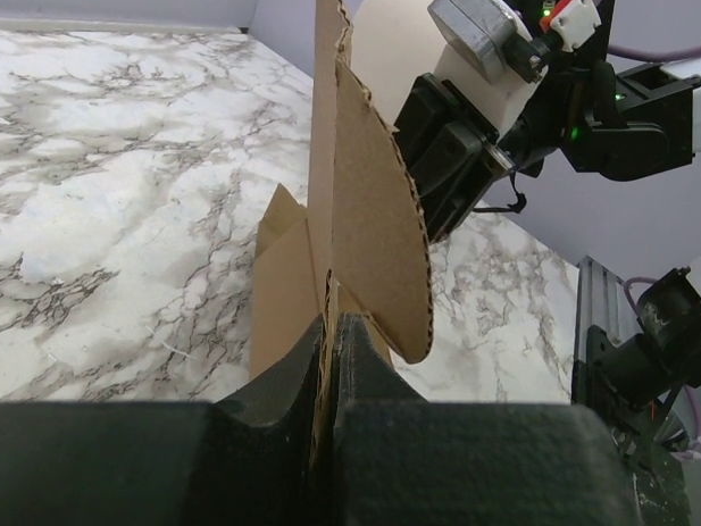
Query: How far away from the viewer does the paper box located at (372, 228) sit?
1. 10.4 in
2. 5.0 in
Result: 2. 5.0 in
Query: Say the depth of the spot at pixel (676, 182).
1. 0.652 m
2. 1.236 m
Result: 1. 0.652 m
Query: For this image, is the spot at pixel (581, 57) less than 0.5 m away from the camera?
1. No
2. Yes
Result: 2. Yes
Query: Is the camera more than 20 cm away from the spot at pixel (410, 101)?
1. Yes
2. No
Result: 1. Yes
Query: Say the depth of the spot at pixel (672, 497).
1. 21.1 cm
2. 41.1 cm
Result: 2. 41.1 cm
